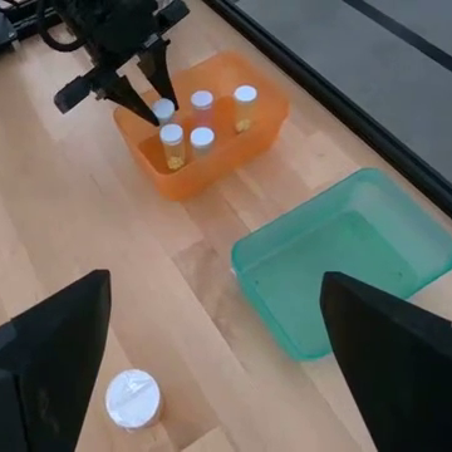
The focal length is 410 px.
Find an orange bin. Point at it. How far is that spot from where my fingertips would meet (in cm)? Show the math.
Where the fingertips would meet: at (218, 294), depth ≈ 10.9 cm
Orange bin: at (225, 70), depth ≈ 54.3 cm
Ahead = object depth - fingertip depth = 54.3 - 10.9 = 43.4 cm
Right of the fingertips ≈ 5.2 cm
Down from the fingertips ≈ -22.3 cm
Total distance = √(ahead² + right² + down²) = √(43.4² + 5.2² + (-22.3)²) = 49.1 cm
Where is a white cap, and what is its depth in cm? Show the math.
Position in the image: (133, 389)
Edges: (106, 399), (160, 399)
Size in the image = 160 - 106 = 54 px
True size ≈ 4.5 cm
Depth = focal length · true size / size in the image = 410 · 4.5 / 54 = 34.2 cm
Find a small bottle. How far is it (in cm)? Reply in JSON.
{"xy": [170, 131], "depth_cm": 48.4}
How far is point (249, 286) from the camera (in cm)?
43.1
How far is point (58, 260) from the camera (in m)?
0.484
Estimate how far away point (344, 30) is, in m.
1.938
